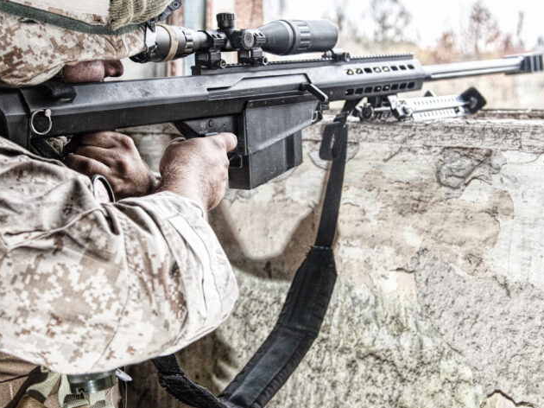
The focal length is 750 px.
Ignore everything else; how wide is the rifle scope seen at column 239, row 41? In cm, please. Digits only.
6.4
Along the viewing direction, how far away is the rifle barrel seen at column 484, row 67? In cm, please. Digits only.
121.1
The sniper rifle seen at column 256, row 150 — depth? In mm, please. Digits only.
1001
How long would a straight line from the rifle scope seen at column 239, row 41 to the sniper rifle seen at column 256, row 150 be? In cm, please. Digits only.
14.7
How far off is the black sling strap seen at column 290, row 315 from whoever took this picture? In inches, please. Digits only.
44.8
